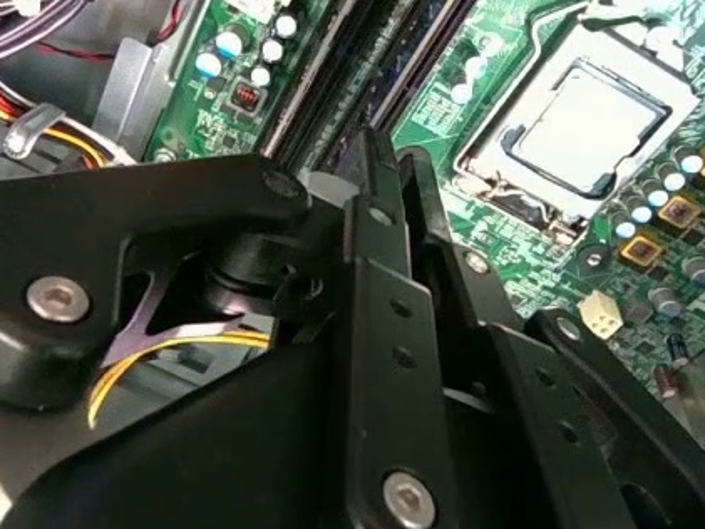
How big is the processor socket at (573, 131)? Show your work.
Physical size ≈ 6.6 cm
Edges: (507, 210), (643, 48)
Apparent size = √((643 - 507)² + (210 - 48)²) = 212 px
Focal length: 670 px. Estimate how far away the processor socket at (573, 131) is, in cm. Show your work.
Depth = focal length × physical size / apparent size = 670 × 6.6 / 212 = 20.9 cm
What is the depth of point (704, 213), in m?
0.220
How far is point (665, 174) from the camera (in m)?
0.208
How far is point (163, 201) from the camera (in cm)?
9.8
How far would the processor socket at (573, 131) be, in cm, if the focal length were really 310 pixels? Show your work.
Depth = focal length × physical size / apparent size = 310 × 6.6 / 212 = 9.7 cm
